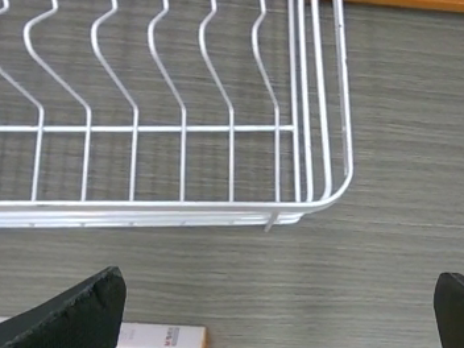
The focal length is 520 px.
### Give me the fingertip distance to the dish rack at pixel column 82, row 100. I need it in mm. Answer in a sentence.
Distance is 262 mm.

